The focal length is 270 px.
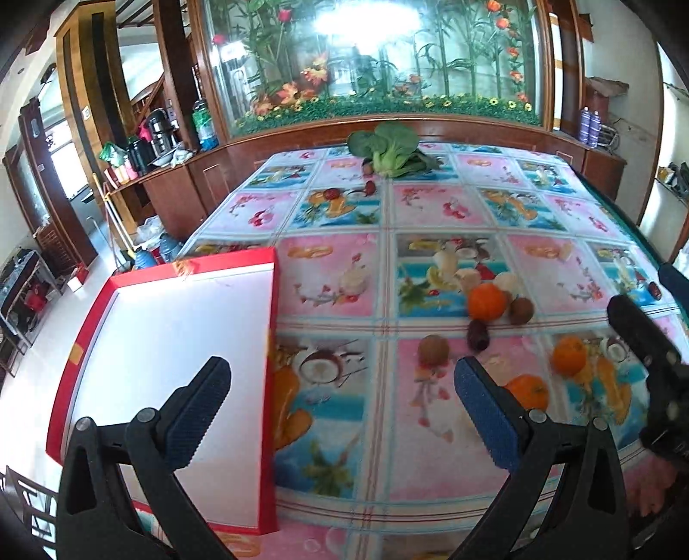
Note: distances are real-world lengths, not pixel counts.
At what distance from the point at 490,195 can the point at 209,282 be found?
1.409ft

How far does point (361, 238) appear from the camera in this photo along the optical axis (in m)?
0.32

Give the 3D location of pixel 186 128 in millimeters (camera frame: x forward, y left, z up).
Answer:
(1127, 888, 887)

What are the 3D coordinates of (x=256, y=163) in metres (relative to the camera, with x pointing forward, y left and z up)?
(1.293, 0.467, 0.657)

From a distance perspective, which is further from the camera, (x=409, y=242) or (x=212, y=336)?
(x=409, y=242)

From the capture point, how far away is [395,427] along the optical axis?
157mm

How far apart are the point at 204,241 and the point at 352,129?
41.41 inches

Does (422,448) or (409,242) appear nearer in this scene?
(422,448)

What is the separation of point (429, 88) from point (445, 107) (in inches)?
4.99

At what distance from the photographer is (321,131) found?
3.739 ft

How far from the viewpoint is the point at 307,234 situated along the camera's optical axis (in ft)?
1.11

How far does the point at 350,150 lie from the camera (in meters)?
0.45

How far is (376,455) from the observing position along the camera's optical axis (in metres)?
0.14

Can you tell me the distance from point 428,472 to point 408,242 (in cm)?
23.8

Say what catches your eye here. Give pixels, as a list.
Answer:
- red tray [107,297]

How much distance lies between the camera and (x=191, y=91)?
1.06m

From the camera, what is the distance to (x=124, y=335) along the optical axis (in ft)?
0.74
